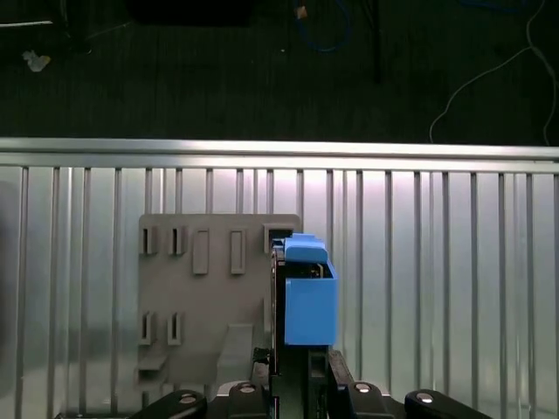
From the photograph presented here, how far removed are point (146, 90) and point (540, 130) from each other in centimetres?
153.0

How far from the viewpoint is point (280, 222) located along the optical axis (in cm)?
44.5

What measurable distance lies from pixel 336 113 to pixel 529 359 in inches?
40.41

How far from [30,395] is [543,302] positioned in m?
0.69

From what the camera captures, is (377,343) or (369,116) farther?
(369,116)

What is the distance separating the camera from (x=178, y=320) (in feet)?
1.38

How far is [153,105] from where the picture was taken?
129.5 centimetres

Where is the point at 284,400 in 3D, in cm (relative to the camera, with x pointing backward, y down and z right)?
(-13.0, 7.1, 0.2)

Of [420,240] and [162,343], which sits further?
[420,240]

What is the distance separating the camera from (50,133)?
1.28m

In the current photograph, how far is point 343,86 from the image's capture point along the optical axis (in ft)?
4.29

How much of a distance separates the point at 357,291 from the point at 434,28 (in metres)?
1.30

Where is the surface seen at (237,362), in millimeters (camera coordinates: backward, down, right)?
(-309, 134, -38)

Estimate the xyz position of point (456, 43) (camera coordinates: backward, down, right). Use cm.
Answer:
(-133.0, -66.5, 68.7)

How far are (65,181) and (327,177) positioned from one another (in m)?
0.34

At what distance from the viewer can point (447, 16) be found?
1332 millimetres

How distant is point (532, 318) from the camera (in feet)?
1.54

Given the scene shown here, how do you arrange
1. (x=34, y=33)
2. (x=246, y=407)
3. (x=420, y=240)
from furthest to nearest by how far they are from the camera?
(x=34, y=33) > (x=420, y=240) > (x=246, y=407)

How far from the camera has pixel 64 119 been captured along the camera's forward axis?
4.206 ft

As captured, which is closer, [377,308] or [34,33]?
[377,308]

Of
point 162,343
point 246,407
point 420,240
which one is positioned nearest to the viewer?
point 246,407

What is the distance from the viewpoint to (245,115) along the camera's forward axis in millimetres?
1297
